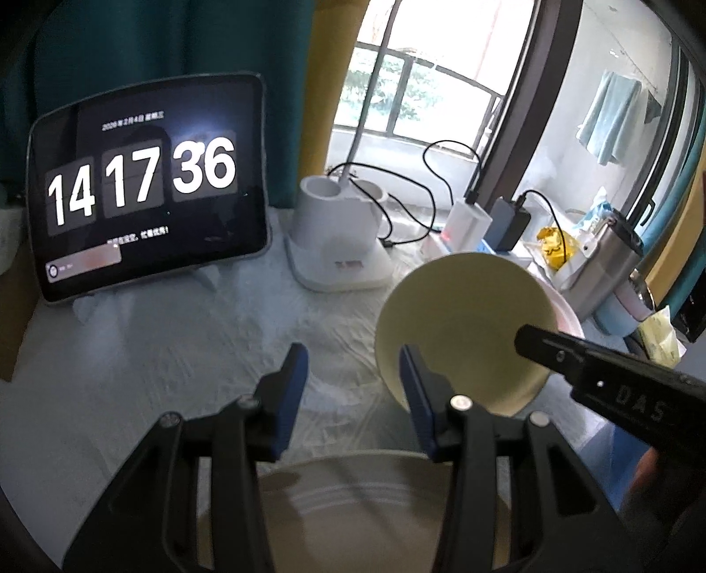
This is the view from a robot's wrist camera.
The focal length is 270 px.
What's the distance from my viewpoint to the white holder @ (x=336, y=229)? 24.8 centimeters
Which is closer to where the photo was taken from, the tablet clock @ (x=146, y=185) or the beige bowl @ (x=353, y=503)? the beige bowl
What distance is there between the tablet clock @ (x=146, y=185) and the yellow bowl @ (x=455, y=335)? 27.2 centimeters
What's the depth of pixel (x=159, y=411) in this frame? 13.1 centimeters
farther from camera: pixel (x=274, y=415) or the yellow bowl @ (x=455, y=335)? the yellow bowl @ (x=455, y=335)
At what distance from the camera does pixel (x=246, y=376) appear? 17.1 centimeters
